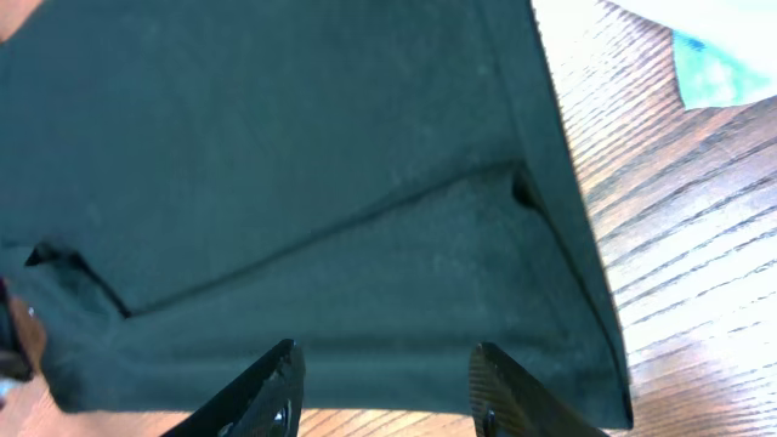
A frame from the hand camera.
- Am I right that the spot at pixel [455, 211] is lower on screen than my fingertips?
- no
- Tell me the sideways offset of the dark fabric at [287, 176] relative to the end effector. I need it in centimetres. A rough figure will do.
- 6cm left
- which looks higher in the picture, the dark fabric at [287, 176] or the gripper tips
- the dark fabric at [287, 176]
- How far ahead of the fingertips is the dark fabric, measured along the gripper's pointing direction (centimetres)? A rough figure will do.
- 16cm
